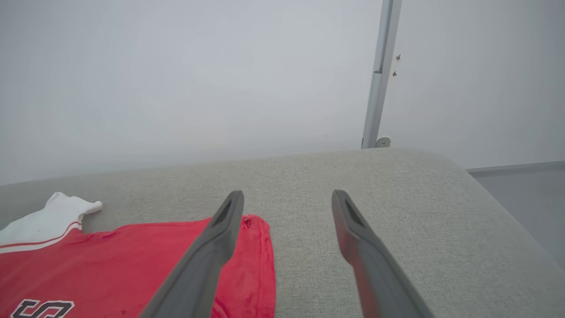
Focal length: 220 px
Quick one: depth of the thin metal pole at (x=377, y=88)? Use centimeters.
54.5 centimetres.
Quick one: depth of the surface at (x=90, y=152)? Use centimeters.
58.4 centimetres.
Quick one: depth of the surface at (x=62, y=195)? Use centimeters.
35.3 centimetres.
Quick one: depth of the surface at (x=435, y=61)? Use centimeters.
53.0 centimetres.
Quick one: depth of the surface at (x=103, y=240)? Use centimeters.
28.6 centimetres.
Quick one: depth of the surface at (x=66, y=16)? Use centimeters.
39.9 centimetres.
I want to know how far the surface at (x=285, y=162) is from the camera. Use centimeters.
40.2 centimetres.
At what distance from the camera does the surface at (x=370, y=130) appear? Use centimeters.
60.5 centimetres.
